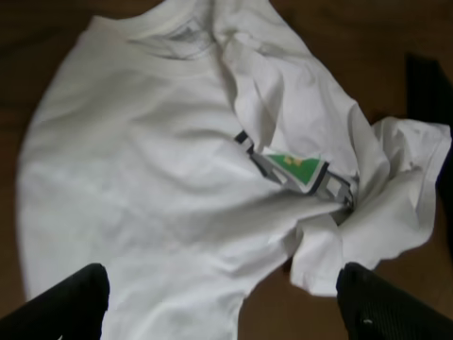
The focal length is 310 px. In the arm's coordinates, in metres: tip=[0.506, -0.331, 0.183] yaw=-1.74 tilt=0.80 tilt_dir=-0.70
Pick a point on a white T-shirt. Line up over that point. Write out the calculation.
White T-shirt: at (148, 198)
Spot straight below the gripper: (122, 250)
Offset right in the image ~ 0.019 m
Offset up in the image ~ 0.043 m
Image right, in the arm's axes = (cos(yaw), sin(yaw)) = (cos(-1.74), sin(-1.74)) = (-0.168, -0.986)
Image up, in the arm's axes = (-sin(yaw), cos(yaw)) = (0.986, -0.168)
Move = offset right * image right + offset up * image up = 0.019 * (-0.168, -0.986) + 0.043 * (0.986, -0.168) = (0.039, -0.026) m
Goal = tip + move = (0.506, -0.331) + (0.039, -0.026) = (0.545, -0.357) m
Distance to move = sqrt(0.039**2 + (-0.026)**2) = 0.047 m
Lined up to begin with (within 0.02 m)? 0.047 >= 0.02, so no
